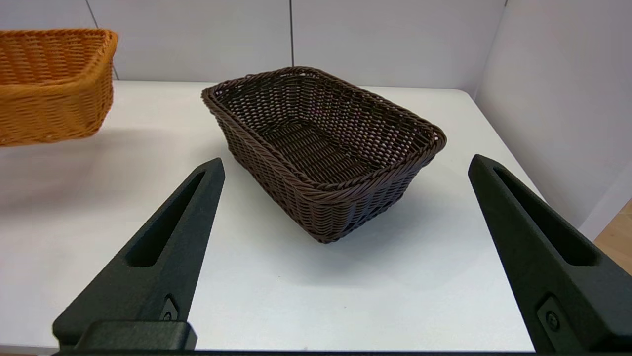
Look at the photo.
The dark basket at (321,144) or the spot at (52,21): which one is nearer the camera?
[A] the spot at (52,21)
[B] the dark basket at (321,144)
B
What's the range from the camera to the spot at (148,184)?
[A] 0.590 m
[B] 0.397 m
B
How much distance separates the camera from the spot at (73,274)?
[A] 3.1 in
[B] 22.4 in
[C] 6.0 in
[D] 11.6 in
D
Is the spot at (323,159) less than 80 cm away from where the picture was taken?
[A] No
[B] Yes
B
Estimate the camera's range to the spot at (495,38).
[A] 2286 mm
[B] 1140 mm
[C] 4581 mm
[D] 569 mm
D
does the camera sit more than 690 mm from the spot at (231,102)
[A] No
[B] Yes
A
